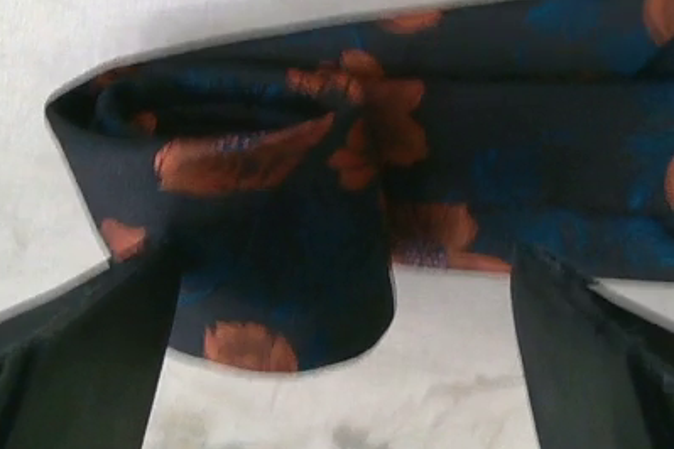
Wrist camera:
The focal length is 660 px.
| the fabric at pixel <654, 130> left/right of gripper | Right |
| depth reading for the fabric at pixel <654, 130> | 150 mm |
